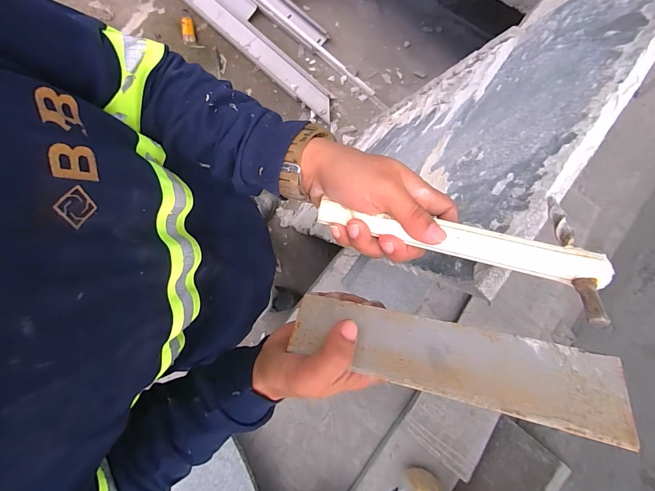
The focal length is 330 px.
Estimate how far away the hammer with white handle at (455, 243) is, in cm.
26.3
